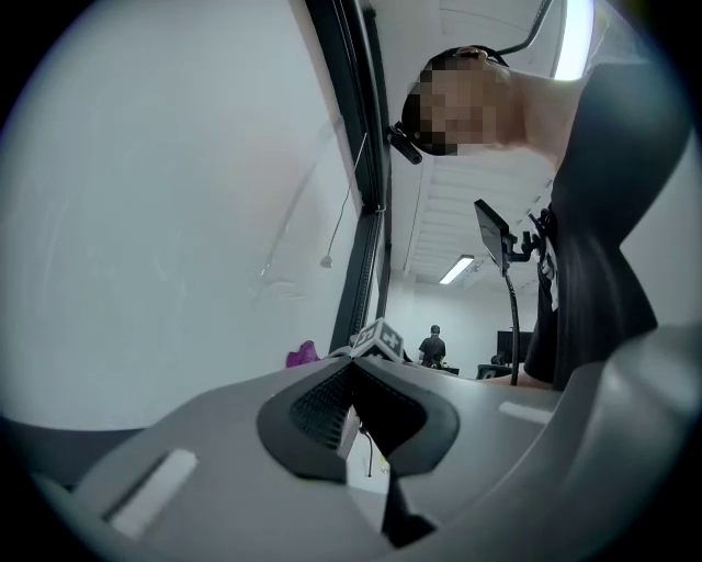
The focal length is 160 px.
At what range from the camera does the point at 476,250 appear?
2.66m

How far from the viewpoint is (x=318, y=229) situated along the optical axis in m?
0.42

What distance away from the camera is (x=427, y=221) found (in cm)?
232.5

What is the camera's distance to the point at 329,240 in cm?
49.6

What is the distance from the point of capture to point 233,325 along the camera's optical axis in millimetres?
201

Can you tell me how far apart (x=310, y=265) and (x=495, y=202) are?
2546 mm

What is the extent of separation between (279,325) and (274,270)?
0.361 ft

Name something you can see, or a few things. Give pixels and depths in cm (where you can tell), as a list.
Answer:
- cloth (303, 355): 38.9 cm
- person (433, 345)

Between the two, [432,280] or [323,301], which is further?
[432,280]

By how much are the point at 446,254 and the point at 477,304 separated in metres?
1.80

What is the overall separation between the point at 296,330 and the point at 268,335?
0.10 m

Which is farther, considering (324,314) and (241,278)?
(324,314)

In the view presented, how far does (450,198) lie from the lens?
1.83 meters

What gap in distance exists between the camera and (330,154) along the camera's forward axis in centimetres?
39.4

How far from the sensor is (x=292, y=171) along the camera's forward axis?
27.5cm

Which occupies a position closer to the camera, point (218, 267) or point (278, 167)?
point (218, 267)

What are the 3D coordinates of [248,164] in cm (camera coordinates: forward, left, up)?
(18.2, 14.1, 16.1)

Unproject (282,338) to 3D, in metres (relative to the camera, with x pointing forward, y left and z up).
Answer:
(0.319, 0.140, -0.123)
